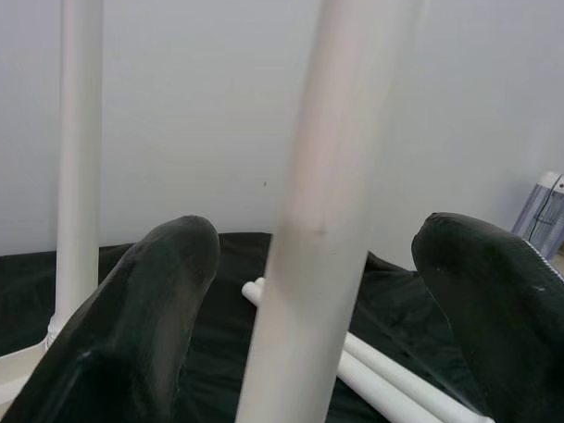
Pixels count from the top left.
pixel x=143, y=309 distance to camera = 2.4 inches
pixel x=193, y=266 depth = 3.3 inches
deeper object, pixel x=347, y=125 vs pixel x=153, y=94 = pixel x=153, y=94
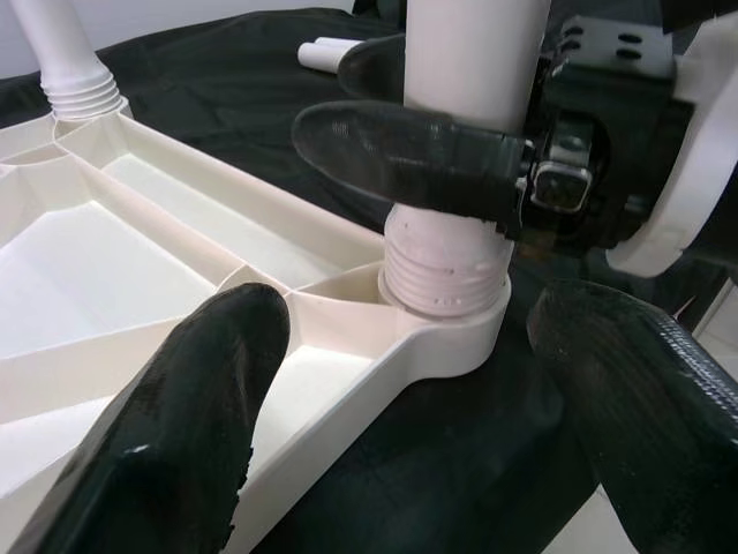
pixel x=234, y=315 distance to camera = 3.2 inches
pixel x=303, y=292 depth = 8.0 inches
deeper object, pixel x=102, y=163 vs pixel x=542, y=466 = pixel x=102, y=163
